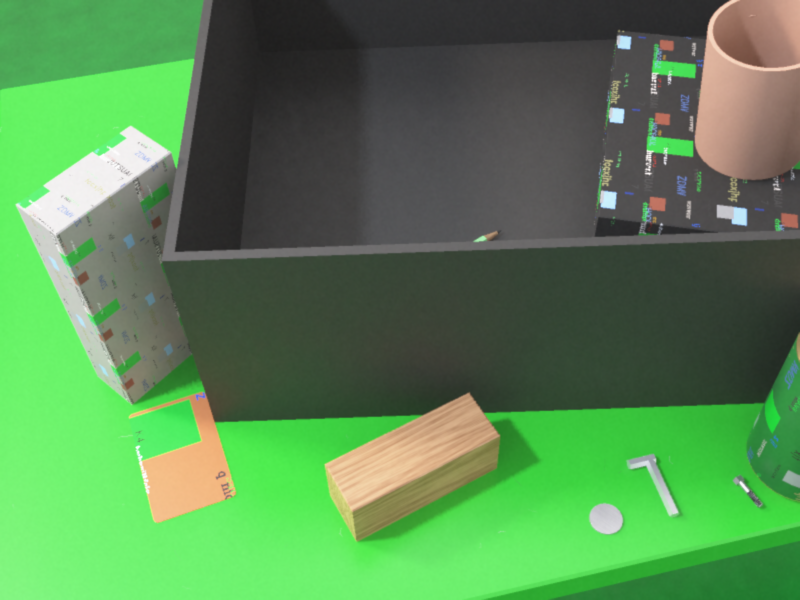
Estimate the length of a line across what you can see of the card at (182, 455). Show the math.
Actual span ≈ 5.4 cm
Edge pixels: (141, 469), (220, 444)
Span in the image = √((220 − 141)² + (469 − 444)²) = 83 px
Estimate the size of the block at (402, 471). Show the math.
Actual span ≈ 10.9 cm
Edge pixels: (336, 505), (493, 426)
Span in the image = √((493 − 336)² + (505 − 426)²) = 176 px
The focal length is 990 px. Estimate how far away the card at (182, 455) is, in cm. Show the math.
Depth = focal length × actual span / span in the image = 990 × 5.4 / 83 = 64.4 cm
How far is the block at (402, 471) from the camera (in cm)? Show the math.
Depth = focal length × actual span / span in the image = 990 × 10.9 / 176 = 61.3 cm
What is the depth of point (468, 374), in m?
0.64
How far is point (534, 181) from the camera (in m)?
0.80
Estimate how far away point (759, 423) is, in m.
0.62
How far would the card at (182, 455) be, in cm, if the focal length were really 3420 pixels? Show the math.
Depth = focal length × actual span / span in the image = 3420 × 5.4 / 83 = 222.5 cm
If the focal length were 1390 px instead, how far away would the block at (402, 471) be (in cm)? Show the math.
Depth = focal length × actual span / span in the image = 1390 × 10.9 / 176 = 86.1 cm
